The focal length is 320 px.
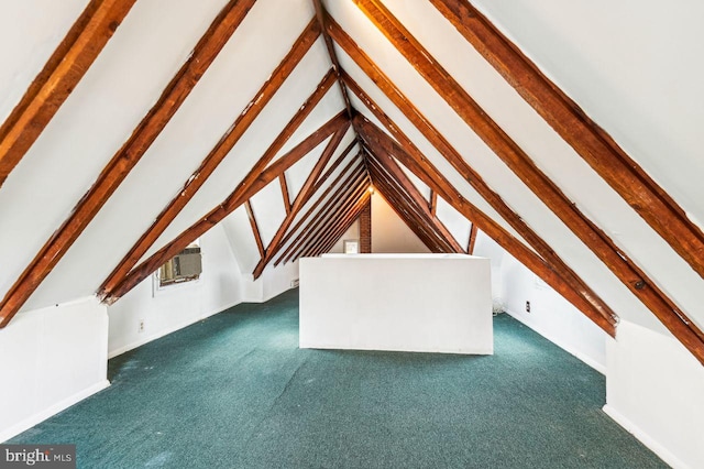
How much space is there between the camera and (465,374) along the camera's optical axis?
3.52m

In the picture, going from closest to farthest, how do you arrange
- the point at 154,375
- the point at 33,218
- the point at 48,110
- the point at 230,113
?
the point at 48,110
the point at 33,218
the point at 230,113
the point at 154,375

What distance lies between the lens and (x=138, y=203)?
2475 mm

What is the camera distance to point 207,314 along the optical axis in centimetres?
595

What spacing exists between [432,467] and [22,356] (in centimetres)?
320

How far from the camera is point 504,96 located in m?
1.61

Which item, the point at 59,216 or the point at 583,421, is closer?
the point at 59,216

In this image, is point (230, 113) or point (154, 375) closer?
point (230, 113)

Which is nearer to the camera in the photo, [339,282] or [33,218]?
[33,218]

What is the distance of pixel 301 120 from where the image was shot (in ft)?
11.0

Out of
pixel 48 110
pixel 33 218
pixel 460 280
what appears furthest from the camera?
pixel 460 280

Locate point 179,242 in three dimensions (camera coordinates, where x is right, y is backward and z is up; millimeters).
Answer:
(-1943, -3615, -93)

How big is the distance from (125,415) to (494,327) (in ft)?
16.4

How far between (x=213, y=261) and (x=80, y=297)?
10.2ft

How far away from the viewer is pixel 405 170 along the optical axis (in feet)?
15.9

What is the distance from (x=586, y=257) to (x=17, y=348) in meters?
4.26

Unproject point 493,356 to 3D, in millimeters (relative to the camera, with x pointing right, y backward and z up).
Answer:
(1791, -4059, -1540)

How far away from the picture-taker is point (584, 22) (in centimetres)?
96

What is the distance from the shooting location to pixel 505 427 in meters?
2.52

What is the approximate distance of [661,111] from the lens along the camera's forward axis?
0.98 m

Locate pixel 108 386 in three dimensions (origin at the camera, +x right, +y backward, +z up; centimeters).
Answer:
(-242, -318, -151)

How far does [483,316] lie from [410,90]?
305 cm

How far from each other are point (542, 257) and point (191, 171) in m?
3.07
